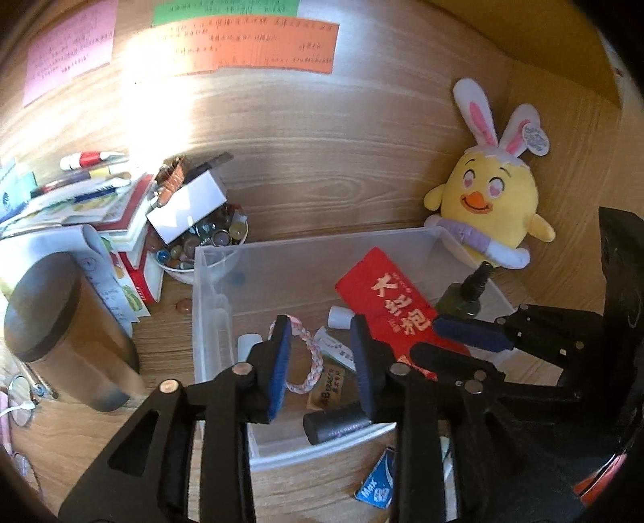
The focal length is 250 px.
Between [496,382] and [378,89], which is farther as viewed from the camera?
[378,89]

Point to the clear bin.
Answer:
(209, 306)

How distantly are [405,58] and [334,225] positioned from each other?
0.841 ft

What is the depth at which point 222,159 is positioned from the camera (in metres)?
0.21

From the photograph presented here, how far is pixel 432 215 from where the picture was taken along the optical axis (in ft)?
1.20

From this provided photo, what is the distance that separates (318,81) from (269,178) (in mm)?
127

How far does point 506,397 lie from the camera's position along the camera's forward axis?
7.4 cm

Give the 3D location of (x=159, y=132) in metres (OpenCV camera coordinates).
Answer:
(-0.170, -0.135, 0.192)

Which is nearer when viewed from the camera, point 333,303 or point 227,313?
point 227,313

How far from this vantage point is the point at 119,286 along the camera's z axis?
15.9 centimetres

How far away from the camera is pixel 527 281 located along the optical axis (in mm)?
311

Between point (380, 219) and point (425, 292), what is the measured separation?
0.15 meters

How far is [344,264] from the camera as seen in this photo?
0.24 meters

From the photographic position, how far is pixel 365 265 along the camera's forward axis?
0.677 feet

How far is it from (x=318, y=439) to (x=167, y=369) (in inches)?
5.70

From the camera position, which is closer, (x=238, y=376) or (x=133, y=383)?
(x=238, y=376)

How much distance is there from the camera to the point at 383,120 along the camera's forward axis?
269 millimetres

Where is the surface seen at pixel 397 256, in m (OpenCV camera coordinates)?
(0.082, -0.005, 0.261)
